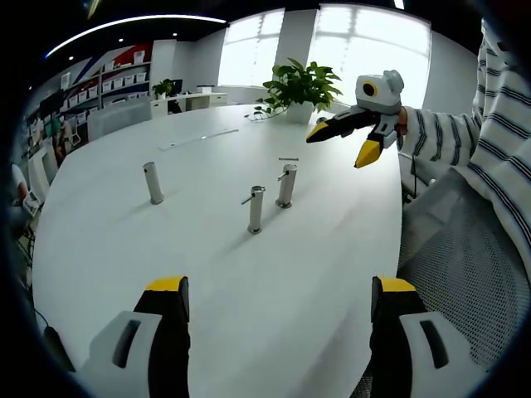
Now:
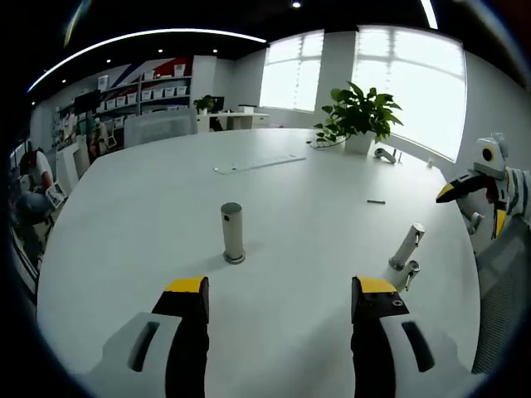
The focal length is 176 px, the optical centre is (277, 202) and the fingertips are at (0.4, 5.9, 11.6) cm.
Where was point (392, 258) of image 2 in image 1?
[278, 198]
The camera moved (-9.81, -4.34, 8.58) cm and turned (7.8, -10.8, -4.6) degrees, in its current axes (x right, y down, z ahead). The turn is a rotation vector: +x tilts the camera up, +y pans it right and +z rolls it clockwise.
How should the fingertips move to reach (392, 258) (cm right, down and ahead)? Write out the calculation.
Match in image 1: (278, 198)
Lens distortion: too large to triangulate
Depth ≈ 18.9 cm
Right of the camera ≈ 15.4 cm
Down from the camera ≈ 7.4 cm
From the fingertips = (right, down, depth) - fingertips = (15.4, 7.4, 18.9) - (0.4, 5.9, 11.6) = (15.0, 1.5, 7.3) cm
Between the fingers? no
